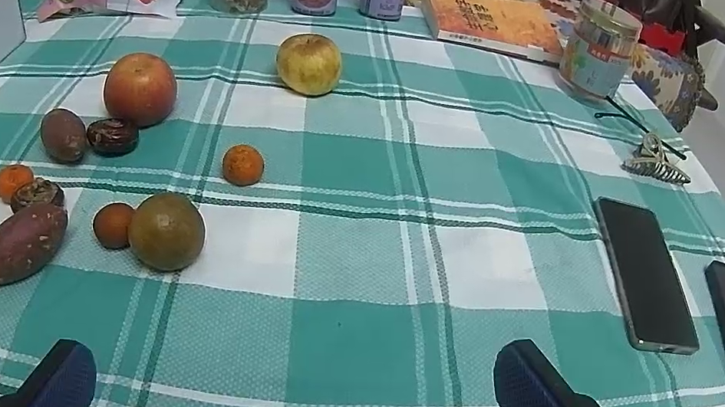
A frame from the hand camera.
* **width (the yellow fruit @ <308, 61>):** 64 mm
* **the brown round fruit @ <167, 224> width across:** 47 mm
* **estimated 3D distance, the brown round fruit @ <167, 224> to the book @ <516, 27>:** 606 mm
